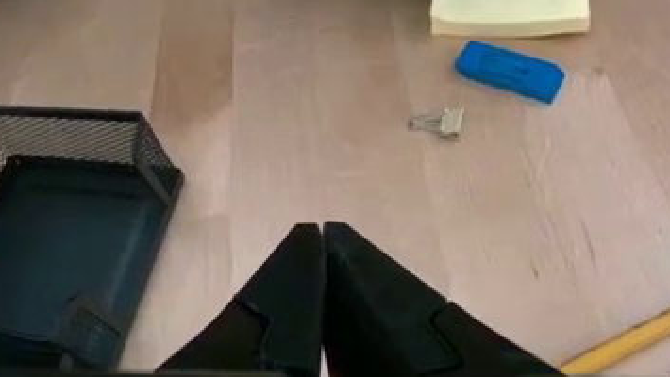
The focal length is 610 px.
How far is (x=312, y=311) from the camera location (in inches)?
2.85

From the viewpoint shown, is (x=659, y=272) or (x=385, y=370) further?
(x=659, y=272)

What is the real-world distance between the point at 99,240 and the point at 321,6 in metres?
0.185

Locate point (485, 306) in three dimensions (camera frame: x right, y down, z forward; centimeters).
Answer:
(5.8, 4.6, 25.3)

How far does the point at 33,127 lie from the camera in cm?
28.2

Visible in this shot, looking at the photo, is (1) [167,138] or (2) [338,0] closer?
(1) [167,138]

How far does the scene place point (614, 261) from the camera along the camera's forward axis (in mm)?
258

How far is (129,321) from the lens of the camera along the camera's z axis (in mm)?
260

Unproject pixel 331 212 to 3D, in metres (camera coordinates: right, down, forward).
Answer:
(-0.003, 0.010, 0.283)

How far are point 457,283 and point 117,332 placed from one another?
142mm

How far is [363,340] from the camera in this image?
0.076m

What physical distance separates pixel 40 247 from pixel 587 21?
0.292 m

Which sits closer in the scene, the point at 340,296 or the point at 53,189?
the point at 340,296

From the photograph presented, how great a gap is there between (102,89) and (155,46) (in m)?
0.042

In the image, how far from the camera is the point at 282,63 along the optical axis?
0.336m

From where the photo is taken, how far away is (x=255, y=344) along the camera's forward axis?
0.064 m

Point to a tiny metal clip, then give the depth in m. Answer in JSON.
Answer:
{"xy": [440, 123], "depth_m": 0.303}

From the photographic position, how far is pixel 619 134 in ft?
0.949
